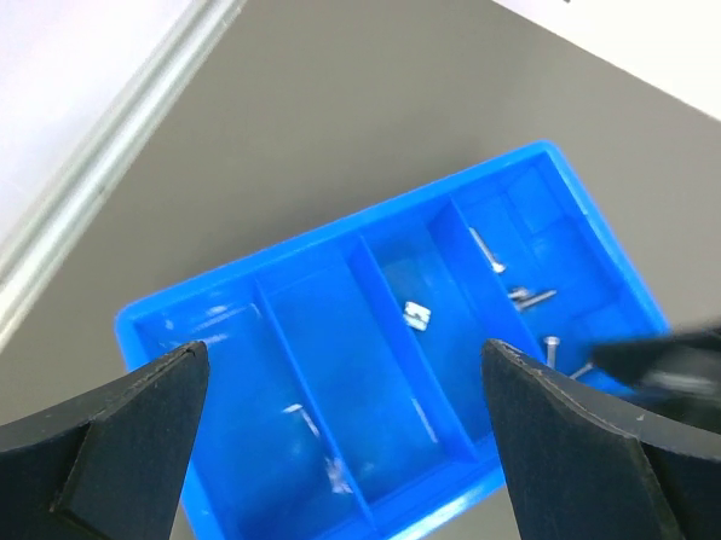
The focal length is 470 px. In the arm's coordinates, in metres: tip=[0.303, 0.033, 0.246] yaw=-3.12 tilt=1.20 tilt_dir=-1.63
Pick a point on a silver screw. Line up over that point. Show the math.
Silver screw: pixel (553, 341)
Going straight down, the gripper lands at: (287, 409)
Offset right in the picture ≈ 0.225 m
Offset up in the picture ≈ 0.060 m
Picture right, in the arm's axes = (cos(yaw), sin(yaw)) = (cos(-3.12), sin(-3.12)) = (-1.000, -0.022)
Picture up, in the arm's axes = (-sin(yaw), cos(yaw)) = (0.022, -1.000)
Move = offset right × picture right + offset up × picture up = 0.225 × (-1.000, -0.022) + 0.060 × (0.022, -1.000) = (-0.224, -0.065) m
Goal = tip + move = (0.303, 0.033) + (-0.224, -0.065) = (0.079, -0.032) m
Distance to move = √((-0.224)² + (-0.065)²) = 0.233 m
Lined up before the move (within 0.02 m)? 0.233 ≥ 0.02, so no
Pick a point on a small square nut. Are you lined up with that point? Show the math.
Small square nut: pixel (415, 314)
Going straight down, the gripper lands at: (287, 409)
Offset right in the picture ≈ 0.103 m
Offset up in the picture ≈ 0.079 m
Picture right, in the arm's axes = (cos(yaw), sin(yaw)) = (cos(-3.12), sin(-3.12)) = (-1.000, -0.022)
Picture up, in the arm's axes = (-sin(yaw), cos(yaw)) = (0.022, -1.000)
Move = offset right × picture right + offset up × picture up = 0.103 × (-1.000, -0.022) + 0.079 × (0.022, -1.000) = (-0.101, -0.081) m
Goal = tip + move = (0.303, 0.033) + (-0.101, -0.081) = (0.202, -0.048) m
Distance to move = √((-0.101)² + (-0.081)²) = 0.129 m
Lined up (within 0.02 m)? 0.129 ≥ 0.02, so no
